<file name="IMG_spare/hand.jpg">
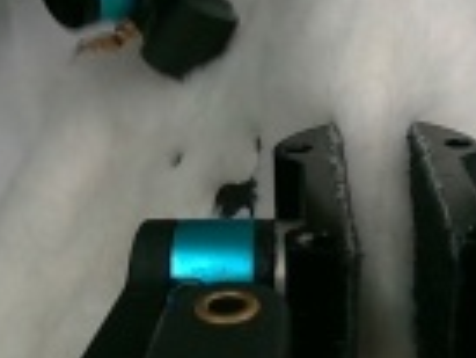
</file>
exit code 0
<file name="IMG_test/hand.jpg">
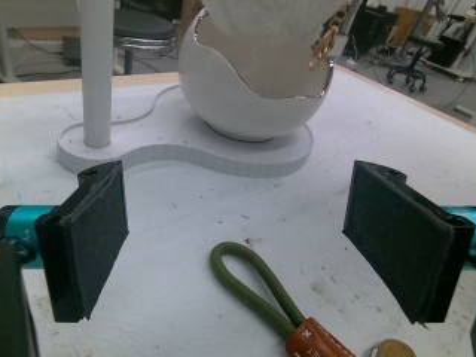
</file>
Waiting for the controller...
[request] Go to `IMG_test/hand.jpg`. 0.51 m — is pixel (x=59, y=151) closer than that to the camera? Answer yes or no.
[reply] Yes.
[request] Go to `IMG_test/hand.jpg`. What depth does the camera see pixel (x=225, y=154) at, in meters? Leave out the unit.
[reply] 0.278
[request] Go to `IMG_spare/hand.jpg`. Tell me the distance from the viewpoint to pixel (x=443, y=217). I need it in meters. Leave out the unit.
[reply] 0.093
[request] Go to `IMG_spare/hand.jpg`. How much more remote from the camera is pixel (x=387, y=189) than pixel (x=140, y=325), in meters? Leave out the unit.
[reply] 0.030
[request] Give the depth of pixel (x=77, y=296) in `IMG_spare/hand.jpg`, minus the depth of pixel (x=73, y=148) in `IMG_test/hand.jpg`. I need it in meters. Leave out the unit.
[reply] -0.053
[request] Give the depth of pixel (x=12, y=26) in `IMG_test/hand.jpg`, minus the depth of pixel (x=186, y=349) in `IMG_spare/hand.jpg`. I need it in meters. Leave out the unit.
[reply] 1.362
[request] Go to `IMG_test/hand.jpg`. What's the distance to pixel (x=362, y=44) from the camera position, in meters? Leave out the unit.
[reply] 3.732
